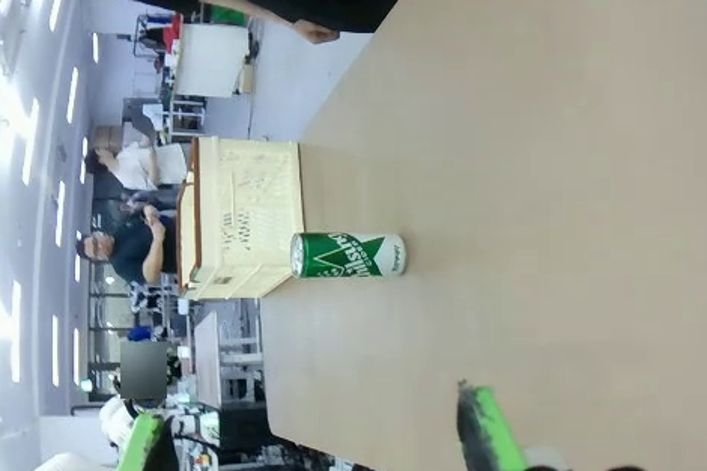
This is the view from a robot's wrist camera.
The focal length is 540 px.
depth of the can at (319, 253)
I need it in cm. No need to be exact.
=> 61 cm from the camera.
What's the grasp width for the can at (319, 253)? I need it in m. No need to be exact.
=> Best guess: 0.05 m.
